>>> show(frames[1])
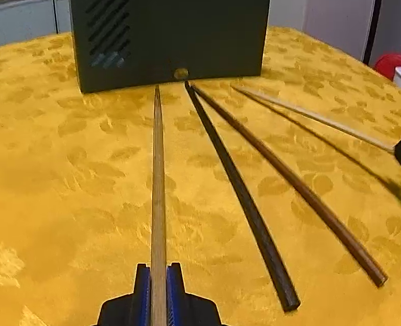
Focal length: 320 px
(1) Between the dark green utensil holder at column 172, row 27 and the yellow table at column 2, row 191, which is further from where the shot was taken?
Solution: the dark green utensil holder
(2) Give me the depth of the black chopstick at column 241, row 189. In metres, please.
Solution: about 0.191 meters
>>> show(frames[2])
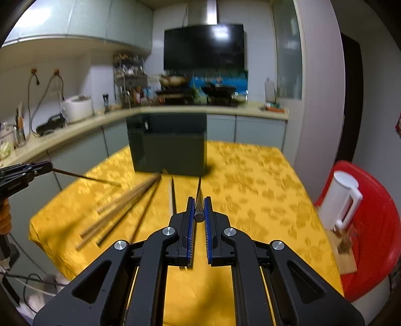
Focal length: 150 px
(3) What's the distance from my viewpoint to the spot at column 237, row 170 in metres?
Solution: about 0.438 meters
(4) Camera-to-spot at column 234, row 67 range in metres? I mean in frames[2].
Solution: about 1.250 meters
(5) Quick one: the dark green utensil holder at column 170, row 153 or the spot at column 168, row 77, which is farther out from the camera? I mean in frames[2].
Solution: the spot at column 168, row 77
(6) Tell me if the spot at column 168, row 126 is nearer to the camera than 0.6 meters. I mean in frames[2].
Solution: yep
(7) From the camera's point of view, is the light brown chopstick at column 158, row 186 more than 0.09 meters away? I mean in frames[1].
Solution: yep
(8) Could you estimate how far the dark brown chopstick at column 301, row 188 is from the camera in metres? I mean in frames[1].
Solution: about 0.198 meters
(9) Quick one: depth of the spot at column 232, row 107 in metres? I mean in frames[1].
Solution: about 0.291 meters
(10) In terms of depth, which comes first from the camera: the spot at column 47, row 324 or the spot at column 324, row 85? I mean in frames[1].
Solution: the spot at column 47, row 324
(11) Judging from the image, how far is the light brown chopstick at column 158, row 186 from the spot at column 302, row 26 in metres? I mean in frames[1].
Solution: about 0.934 meters
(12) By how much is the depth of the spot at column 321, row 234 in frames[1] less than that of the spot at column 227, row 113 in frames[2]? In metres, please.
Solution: 0.890 meters
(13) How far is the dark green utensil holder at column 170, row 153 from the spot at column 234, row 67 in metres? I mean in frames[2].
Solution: about 1.316 meters
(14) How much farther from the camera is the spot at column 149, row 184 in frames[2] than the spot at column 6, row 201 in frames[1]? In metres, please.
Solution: 0.208 meters
